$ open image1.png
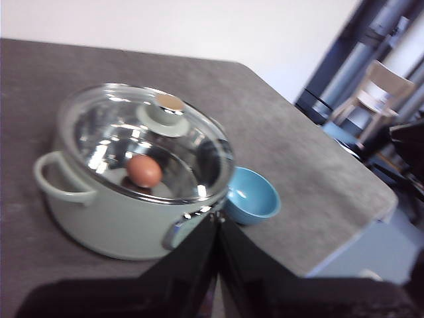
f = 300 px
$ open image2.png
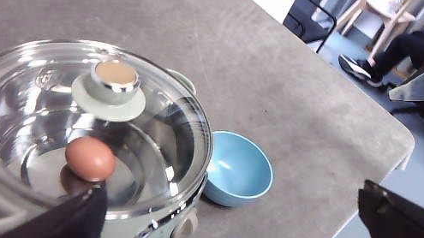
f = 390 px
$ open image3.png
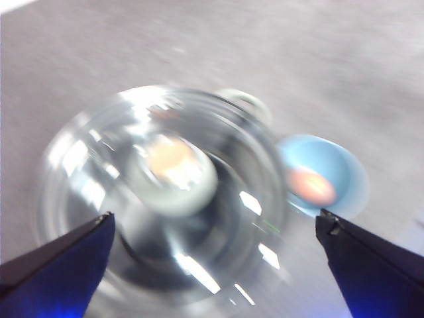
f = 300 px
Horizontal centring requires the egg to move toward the left.
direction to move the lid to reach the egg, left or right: right
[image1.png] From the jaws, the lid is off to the left as seen in the photo.
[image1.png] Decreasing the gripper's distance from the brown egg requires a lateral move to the left.
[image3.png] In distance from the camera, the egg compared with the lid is farther.
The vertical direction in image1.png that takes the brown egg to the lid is up.
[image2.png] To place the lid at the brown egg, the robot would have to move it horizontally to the right in the image.
